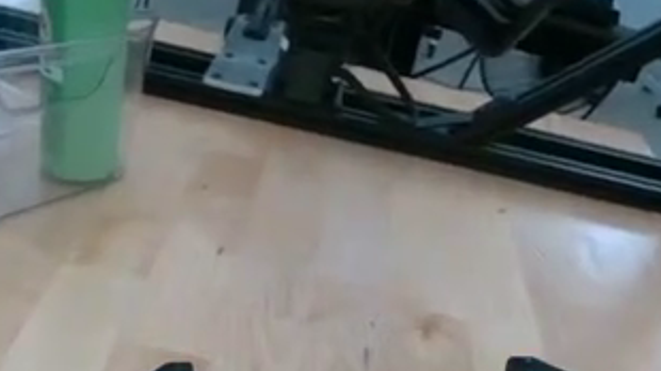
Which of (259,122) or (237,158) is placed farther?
(259,122)

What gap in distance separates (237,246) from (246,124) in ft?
0.554

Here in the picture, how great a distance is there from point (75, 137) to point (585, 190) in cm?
41.3

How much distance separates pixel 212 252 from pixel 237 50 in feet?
0.892

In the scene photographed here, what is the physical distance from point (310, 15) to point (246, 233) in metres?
0.212

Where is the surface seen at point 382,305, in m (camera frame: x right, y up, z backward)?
(0.030, -0.071, -0.405)

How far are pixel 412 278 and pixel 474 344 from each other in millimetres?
60

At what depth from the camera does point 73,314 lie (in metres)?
0.340

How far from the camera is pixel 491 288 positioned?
447mm

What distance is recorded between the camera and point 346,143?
577 mm

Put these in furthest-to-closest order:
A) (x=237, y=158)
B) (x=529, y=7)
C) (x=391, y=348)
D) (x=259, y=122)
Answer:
(x=259, y=122)
(x=237, y=158)
(x=391, y=348)
(x=529, y=7)

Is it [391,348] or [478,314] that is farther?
[478,314]

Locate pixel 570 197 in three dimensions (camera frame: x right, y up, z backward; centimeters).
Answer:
(19.8, -1.1, -59.0)

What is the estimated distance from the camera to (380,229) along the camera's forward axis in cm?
47.8

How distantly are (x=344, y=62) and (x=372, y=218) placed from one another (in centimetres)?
15.6

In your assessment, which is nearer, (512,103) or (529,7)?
(529,7)

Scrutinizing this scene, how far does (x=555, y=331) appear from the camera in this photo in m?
0.424

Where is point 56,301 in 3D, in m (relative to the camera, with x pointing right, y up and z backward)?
(-0.142, -0.060, -0.344)

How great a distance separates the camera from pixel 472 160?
588mm

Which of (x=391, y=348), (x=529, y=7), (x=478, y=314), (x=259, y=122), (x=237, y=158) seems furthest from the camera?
(x=259, y=122)

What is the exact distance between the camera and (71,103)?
1.265 ft

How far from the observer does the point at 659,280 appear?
505 millimetres

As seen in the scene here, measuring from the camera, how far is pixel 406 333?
1.274 ft
